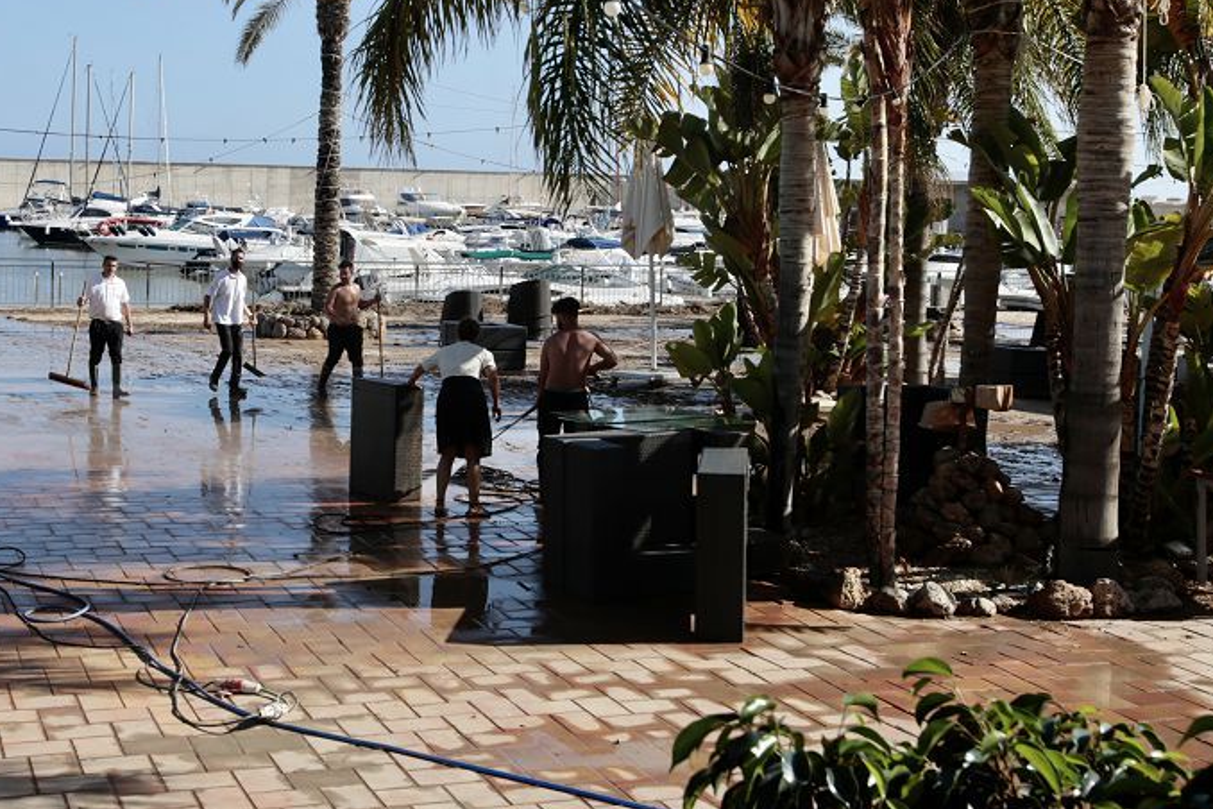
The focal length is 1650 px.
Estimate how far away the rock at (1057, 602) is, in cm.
893.8
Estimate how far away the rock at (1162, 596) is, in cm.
906.2
